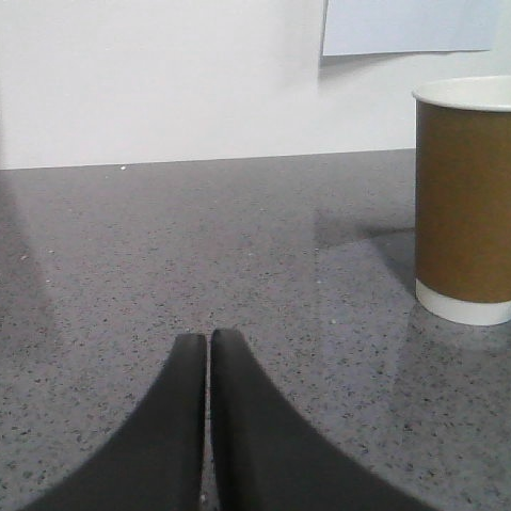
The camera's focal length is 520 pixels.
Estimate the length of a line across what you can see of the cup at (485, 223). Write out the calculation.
True size ≈ 14.5 cm
Endpoints: (485, 77), (485, 324)
Size in the image = 324 - 77 = 247 px
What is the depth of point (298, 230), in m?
0.44
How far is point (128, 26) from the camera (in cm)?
59.7
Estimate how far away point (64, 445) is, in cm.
23.5
